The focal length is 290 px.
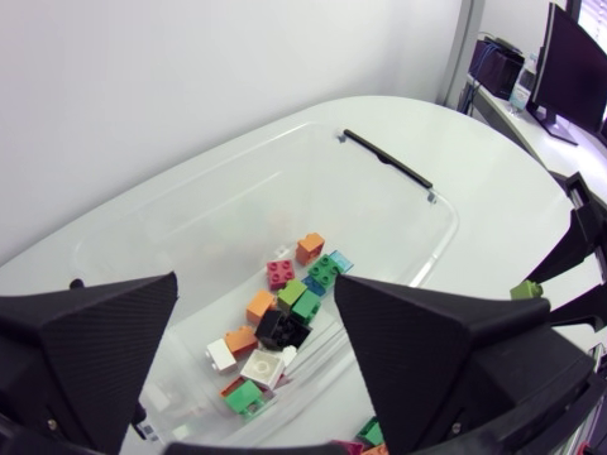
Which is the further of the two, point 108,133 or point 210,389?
point 108,133

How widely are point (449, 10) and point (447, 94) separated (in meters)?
0.609

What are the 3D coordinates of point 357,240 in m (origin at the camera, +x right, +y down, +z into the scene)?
(0.064, 0.016, 0.338)

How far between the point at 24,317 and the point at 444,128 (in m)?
0.845

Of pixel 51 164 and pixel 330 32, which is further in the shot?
pixel 330 32

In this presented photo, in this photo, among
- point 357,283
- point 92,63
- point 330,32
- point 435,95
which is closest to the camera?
point 357,283

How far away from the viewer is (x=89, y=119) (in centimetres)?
31.5

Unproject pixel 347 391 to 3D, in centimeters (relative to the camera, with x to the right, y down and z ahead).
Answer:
(5.7, 18.7, 29.0)

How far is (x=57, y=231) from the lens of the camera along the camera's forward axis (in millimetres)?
360

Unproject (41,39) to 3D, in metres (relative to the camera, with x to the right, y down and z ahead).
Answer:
(-0.319, -0.236, 0.183)

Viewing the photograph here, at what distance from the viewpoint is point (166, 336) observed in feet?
0.975

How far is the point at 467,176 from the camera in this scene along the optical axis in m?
0.565

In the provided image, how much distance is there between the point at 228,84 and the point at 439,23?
1.056 meters

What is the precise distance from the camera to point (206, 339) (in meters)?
0.305

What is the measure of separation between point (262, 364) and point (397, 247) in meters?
0.183

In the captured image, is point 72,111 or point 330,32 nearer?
point 72,111

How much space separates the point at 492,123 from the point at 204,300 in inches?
53.97

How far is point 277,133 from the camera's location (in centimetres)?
58.3

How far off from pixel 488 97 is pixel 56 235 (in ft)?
4.889

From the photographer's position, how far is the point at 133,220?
195mm

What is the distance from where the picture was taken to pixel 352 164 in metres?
0.289

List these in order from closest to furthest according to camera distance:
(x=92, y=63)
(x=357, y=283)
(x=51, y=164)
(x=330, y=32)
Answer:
(x=357, y=283) → (x=92, y=63) → (x=51, y=164) → (x=330, y=32)

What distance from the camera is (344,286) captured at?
0.106 metres
